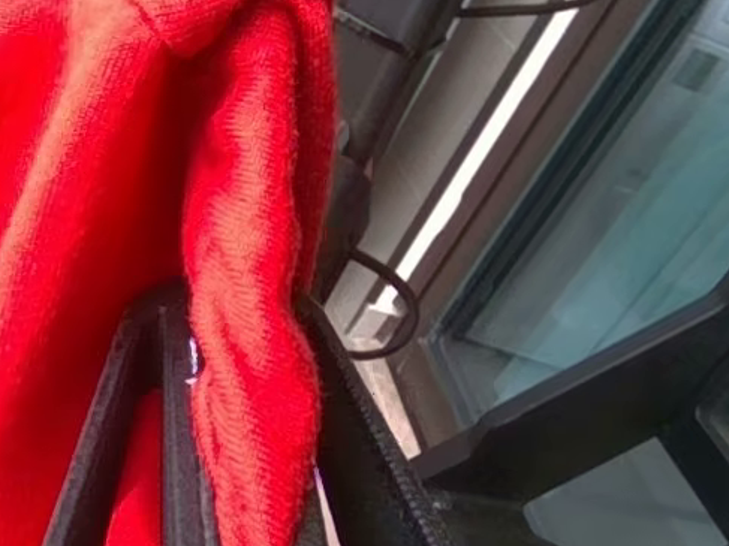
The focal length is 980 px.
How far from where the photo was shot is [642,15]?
1852mm

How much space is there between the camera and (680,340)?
37.1 cm

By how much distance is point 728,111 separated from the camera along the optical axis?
6.218 ft

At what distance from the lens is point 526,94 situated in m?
1.90

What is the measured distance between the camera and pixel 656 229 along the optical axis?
1.94 metres

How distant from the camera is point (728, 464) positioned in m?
0.37

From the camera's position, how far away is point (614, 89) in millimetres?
1975

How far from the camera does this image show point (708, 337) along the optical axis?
370mm

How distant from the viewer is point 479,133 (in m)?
1.95
